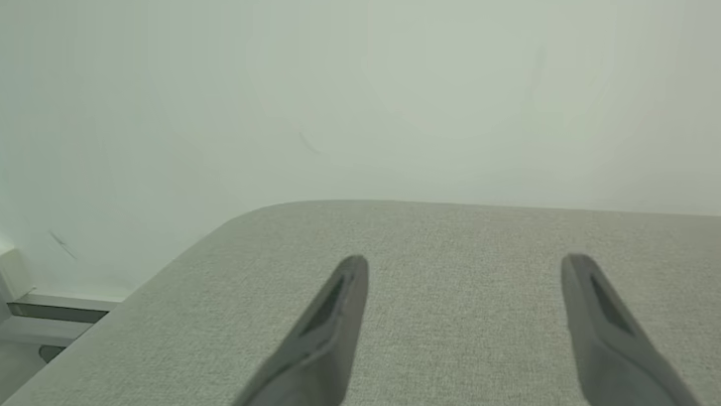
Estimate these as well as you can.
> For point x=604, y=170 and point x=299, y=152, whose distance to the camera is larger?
Point x=299, y=152
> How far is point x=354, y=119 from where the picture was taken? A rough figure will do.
27 inches
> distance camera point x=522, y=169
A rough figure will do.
25 inches
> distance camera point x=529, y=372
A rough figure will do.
10 inches
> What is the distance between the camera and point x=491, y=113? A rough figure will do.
25 inches
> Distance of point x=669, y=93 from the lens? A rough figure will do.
22 inches
